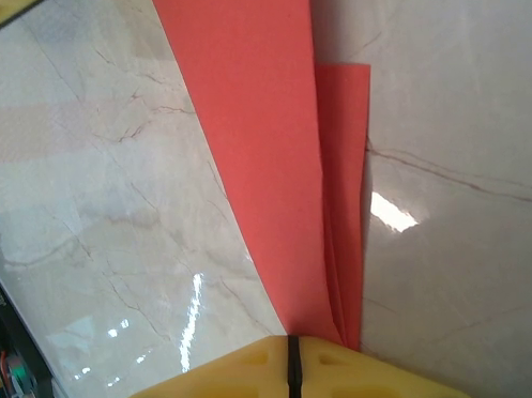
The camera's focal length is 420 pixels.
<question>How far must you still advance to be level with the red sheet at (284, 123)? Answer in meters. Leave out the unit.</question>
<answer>0.010</answer>
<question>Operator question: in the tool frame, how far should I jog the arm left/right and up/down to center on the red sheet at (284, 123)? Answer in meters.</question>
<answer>0.002 left, 0.050 up</answer>
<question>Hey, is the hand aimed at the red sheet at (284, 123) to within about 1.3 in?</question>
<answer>No</answer>
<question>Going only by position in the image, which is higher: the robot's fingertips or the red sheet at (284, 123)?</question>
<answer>The red sheet at (284, 123)</answer>
